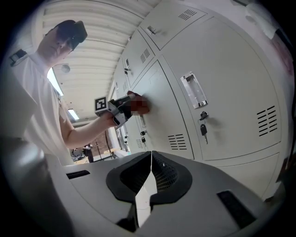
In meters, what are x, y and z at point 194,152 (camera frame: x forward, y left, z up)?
(0.191, -0.144, -0.110)

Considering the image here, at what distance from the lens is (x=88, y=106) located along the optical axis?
260.4 cm

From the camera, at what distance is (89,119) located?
3434mm

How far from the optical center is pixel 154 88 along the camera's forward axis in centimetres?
28.1

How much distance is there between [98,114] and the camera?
10.37 inches

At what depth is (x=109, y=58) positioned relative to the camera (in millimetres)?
1235

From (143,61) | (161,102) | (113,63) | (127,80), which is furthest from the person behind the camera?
(113,63)

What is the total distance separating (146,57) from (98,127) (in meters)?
0.40

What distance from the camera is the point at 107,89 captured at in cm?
232.3

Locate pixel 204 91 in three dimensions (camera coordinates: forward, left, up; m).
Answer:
(0.149, -0.145, 0.070)

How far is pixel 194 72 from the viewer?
157 millimetres

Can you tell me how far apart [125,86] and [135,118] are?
26.8cm

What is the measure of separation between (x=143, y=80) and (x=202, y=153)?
0.39 metres

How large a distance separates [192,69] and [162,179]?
26.0 cm

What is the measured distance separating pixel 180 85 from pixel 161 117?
13.5cm

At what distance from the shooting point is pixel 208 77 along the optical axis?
5.25 inches

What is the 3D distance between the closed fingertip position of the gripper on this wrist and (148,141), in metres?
0.27

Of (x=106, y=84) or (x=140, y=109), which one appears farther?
(x=106, y=84)

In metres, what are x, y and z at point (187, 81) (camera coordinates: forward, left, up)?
(0.177, -0.113, 0.107)

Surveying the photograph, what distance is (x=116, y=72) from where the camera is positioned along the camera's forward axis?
25.60 inches

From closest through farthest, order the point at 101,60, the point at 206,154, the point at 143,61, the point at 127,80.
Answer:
the point at 206,154 → the point at 143,61 → the point at 127,80 → the point at 101,60

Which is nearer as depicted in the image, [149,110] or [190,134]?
[190,134]

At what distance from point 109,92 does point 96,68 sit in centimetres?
108.2

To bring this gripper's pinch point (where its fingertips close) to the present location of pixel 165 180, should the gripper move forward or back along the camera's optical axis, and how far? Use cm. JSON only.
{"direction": "back", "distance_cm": 3.9}

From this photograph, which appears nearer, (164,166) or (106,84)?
(164,166)

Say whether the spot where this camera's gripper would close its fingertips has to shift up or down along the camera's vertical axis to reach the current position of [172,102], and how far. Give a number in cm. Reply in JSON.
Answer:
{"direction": "up", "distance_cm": 10.5}

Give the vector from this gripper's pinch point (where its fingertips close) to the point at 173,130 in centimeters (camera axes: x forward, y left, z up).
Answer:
(13.6, -9.4, 0.9)
